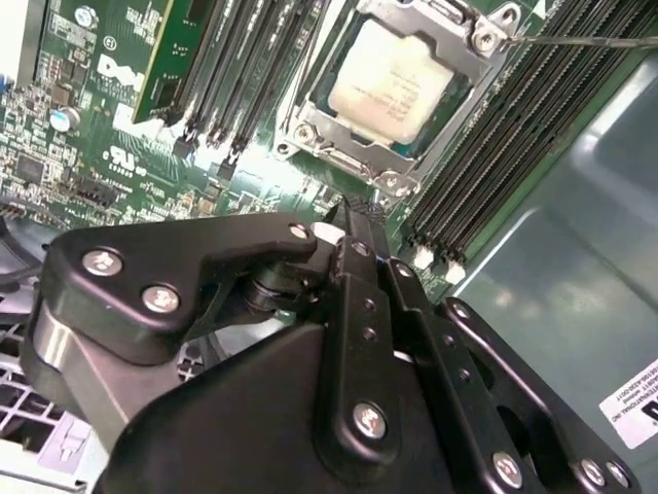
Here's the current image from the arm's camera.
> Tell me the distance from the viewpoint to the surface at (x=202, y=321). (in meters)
0.093 m.
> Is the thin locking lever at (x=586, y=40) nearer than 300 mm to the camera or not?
Yes.
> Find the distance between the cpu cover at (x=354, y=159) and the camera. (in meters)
0.189 m.
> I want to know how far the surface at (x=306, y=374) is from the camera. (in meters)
0.074 m.
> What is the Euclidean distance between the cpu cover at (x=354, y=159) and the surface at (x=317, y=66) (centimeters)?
4.3 cm.
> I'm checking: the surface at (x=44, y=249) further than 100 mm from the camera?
Yes.
